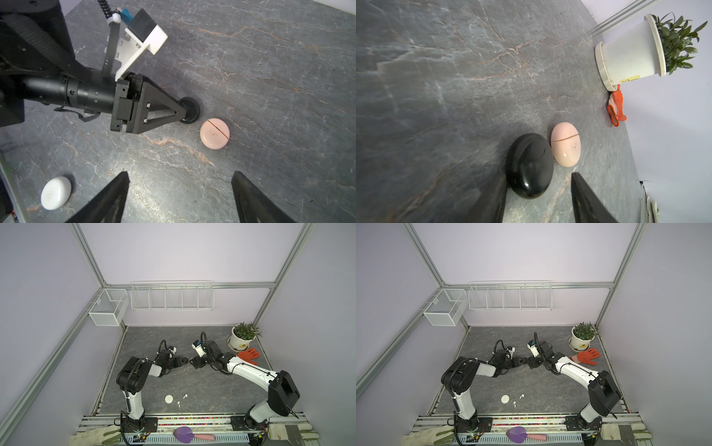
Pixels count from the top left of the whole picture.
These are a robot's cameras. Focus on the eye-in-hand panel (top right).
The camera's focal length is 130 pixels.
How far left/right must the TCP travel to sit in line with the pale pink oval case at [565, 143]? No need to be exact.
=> right: 3 centimetres
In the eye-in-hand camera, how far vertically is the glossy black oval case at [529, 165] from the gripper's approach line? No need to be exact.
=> up: 1 centimetre
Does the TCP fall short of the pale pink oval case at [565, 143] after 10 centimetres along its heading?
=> no
